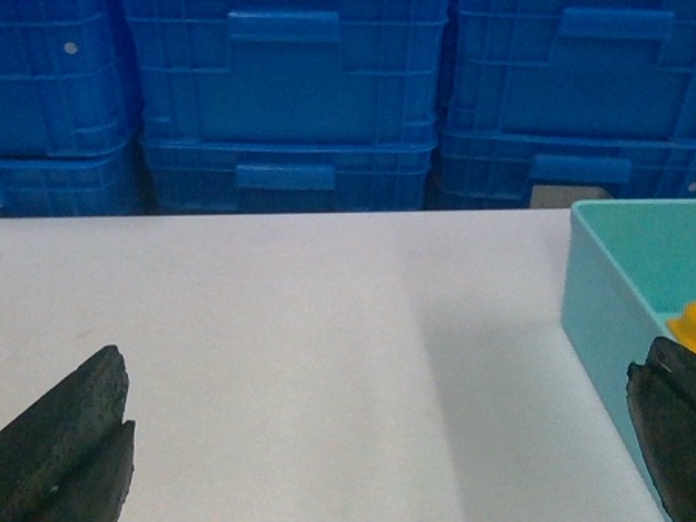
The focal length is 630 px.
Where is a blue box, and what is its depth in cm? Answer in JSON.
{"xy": [323, 62], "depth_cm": 59.9}
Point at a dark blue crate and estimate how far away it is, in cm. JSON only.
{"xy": [587, 62], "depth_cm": 63.3}
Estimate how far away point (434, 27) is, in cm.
58.8
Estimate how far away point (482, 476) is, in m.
0.364
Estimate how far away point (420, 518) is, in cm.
34.2
